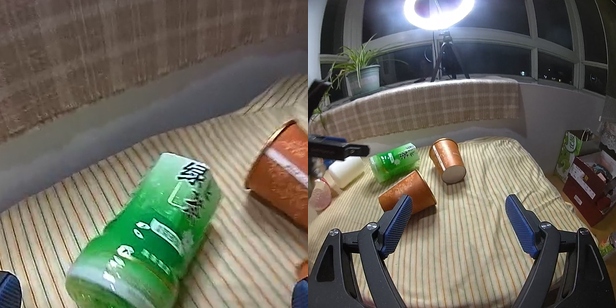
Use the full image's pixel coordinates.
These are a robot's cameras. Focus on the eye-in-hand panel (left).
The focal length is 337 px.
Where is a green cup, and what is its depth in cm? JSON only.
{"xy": [145, 247], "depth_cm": 18.4}
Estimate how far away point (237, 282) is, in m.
0.228
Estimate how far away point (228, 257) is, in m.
0.242
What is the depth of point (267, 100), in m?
0.355
